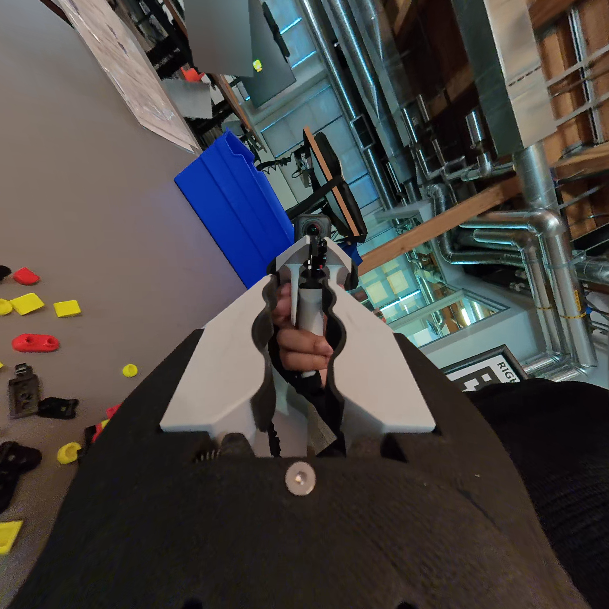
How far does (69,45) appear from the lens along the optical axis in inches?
10.91

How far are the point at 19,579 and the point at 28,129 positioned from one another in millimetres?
250

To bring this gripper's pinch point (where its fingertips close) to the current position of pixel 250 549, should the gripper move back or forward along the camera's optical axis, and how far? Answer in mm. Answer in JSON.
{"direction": "back", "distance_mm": 111}

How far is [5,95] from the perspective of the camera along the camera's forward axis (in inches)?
6.80

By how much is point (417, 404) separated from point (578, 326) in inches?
127.46

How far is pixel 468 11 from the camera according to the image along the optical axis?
194.5 cm

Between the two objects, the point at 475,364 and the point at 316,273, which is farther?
the point at 475,364

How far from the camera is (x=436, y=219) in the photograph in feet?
9.032

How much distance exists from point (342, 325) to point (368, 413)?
1.50 inches

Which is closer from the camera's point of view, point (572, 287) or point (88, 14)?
point (88, 14)

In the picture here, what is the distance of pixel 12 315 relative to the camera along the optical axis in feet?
0.390

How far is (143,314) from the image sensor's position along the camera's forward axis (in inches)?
7.55

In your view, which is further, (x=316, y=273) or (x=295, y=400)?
(x=295, y=400)

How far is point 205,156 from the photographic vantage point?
1.114 feet

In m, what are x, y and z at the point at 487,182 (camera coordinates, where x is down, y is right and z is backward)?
(-1.595, 2.406, -3.351)

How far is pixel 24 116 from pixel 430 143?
5.007 metres

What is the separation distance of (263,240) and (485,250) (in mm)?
4022

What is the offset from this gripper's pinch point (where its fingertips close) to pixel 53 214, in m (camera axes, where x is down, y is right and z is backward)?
(-0.043, -0.160, -0.011)

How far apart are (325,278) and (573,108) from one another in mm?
3684

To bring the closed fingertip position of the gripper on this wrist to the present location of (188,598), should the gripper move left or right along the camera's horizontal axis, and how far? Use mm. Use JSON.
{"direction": "left", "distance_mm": 17}

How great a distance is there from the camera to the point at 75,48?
28.5 centimetres

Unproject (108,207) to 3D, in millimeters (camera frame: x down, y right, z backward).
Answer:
(-81, -163, -212)

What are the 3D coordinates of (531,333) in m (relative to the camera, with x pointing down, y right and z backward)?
(0.318, 2.483, -2.796)

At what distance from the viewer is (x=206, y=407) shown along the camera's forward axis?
2.65 inches

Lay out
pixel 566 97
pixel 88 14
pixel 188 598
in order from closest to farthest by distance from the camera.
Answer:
pixel 188 598 < pixel 88 14 < pixel 566 97

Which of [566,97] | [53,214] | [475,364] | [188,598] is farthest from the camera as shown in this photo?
[566,97]

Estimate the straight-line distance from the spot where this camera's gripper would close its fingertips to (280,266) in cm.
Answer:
5.6
